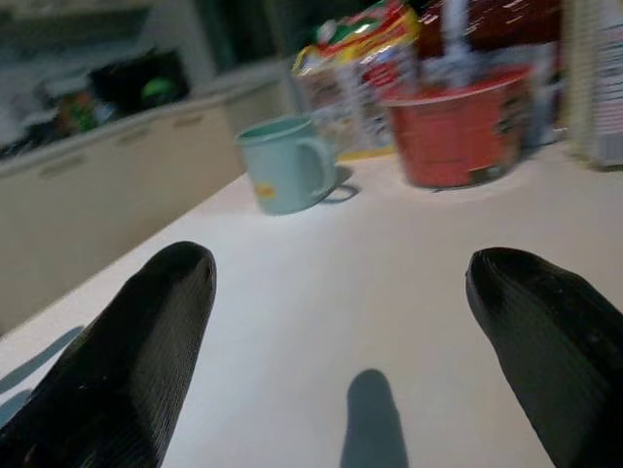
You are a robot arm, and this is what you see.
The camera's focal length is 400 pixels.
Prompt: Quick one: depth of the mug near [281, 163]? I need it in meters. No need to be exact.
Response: around 0.37m

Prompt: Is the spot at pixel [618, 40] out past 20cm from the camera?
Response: yes

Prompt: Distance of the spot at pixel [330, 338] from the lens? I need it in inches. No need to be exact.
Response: around 8in

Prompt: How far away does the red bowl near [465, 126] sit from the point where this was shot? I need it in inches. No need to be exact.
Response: around 12in

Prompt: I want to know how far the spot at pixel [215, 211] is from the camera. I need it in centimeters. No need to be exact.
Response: around 46cm

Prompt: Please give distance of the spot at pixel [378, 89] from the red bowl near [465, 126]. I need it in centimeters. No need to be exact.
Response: around 15cm

